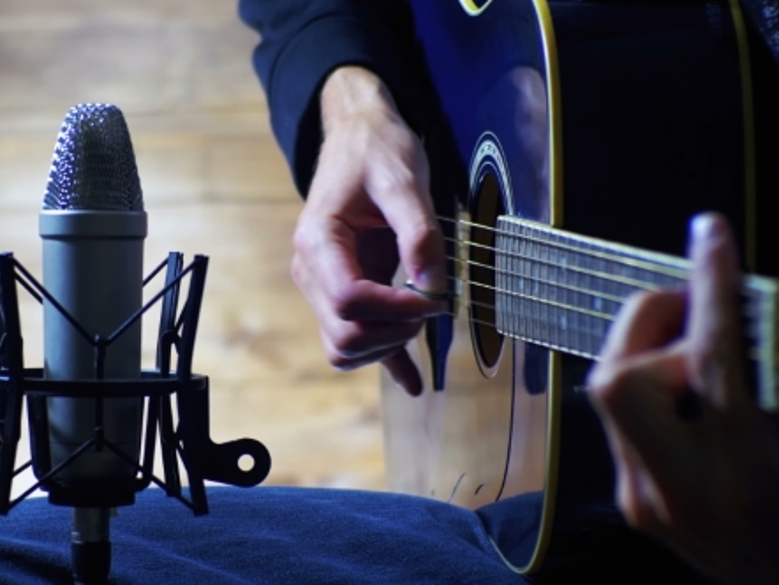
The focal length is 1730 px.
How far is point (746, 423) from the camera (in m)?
0.630
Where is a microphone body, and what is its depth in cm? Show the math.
Position in the image: (99, 305)
Opposite edges: (89, 210), (92, 485)
Apparent size = √((92 - 89)² + (485 - 210)²) = 275 px
Actual size ≈ 11.7 cm
Depth = focal length · actual size / apparent size = 1730 · 11.7 / 275 = 73.6 cm
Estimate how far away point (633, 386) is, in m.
0.634
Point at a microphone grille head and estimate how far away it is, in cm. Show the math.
Position in the image: (94, 162)
Opposite edges: (92, 210), (94, 104)
Apparent size = √((94 - 92)² + (210 - 104)²) = 106 px
Actual size ≈ 4.6 cm
Depth = focal length · actual size / apparent size = 1730 · 4.6 / 106 = 75.1 cm
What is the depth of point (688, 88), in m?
0.828
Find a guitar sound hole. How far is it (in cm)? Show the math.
Position in the image: (485, 275)
Opposite edges: (485, 173), (485, 374)
Apparent size = 374 - 173 = 201 px
Actual size ≈ 11.4 cm
Depth = focal length · actual size / apparent size = 1730 · 11.4 / 201 = 98.1 cm
